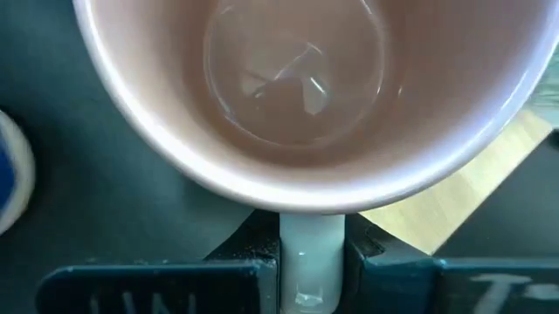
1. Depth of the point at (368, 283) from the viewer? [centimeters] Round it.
about 6 cm
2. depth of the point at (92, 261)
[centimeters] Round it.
about 20 cm
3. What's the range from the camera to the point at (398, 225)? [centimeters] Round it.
about 18 cm
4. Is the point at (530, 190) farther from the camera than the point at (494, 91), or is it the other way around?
the point at (530, 190)
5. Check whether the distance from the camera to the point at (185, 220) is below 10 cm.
no
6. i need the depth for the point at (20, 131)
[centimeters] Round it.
about 19 cm
